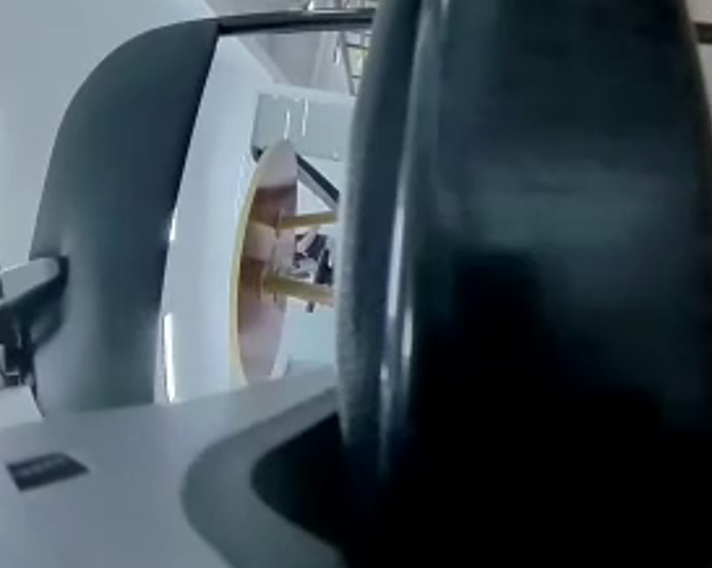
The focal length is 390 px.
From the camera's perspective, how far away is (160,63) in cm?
35.3

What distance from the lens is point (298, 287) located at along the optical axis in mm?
883

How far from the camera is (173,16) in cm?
353.0

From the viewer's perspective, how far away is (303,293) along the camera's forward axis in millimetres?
882
